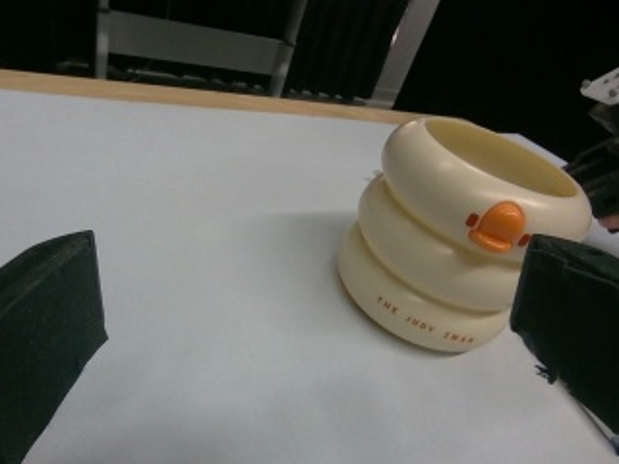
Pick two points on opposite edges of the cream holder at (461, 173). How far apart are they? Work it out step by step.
True size ≈ 9.5 cm
Edges: (386, 143), (579, 240)
Apparent size = sqrt((579 - 386)^2 + (240 - 143)^2) = 216 px
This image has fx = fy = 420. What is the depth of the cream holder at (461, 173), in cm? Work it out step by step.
Depth = focal length * true size / apparent size = 420 * 9.5 / 216 = 18.5 cm
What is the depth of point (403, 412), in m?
0.19
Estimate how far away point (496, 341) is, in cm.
24.9
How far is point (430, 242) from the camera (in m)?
0.19
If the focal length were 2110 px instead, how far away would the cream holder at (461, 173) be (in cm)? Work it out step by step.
Depth = focal length * true size / apparent size = 2110 * 9.5 / 216 = 92.8 cm
